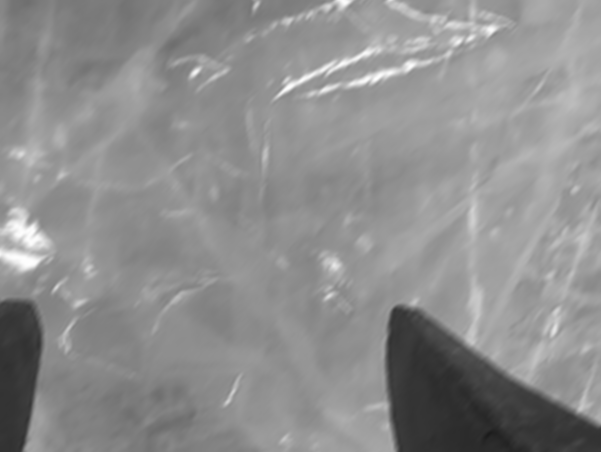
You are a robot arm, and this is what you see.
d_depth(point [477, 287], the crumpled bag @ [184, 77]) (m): 0.06
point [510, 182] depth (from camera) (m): 0.31
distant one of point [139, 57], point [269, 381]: point [269, 381]
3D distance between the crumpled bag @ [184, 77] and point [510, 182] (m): 0.12
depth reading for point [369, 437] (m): 0.31
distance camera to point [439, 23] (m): 0.28
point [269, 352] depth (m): 0.28
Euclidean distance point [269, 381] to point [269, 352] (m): 0.01
